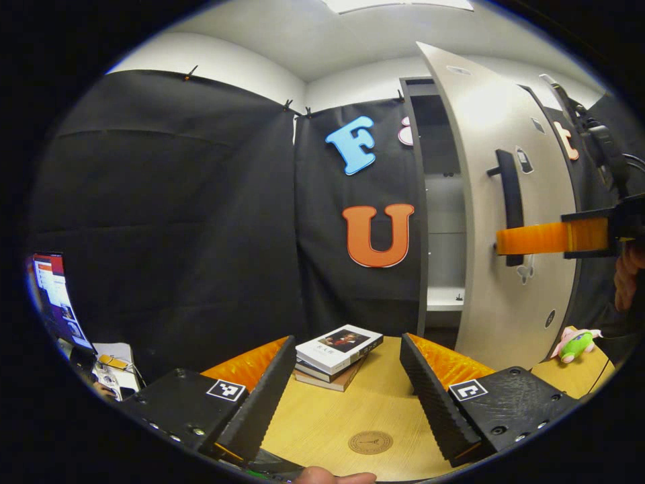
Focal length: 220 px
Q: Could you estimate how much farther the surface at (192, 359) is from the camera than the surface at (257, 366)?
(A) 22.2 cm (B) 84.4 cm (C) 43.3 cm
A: C
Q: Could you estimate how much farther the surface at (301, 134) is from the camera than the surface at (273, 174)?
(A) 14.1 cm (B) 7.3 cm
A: A
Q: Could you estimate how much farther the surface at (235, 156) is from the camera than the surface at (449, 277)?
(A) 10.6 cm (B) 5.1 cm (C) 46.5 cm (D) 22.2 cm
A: A
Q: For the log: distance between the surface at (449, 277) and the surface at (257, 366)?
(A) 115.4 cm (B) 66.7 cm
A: B
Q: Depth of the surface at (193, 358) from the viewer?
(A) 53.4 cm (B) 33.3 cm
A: A
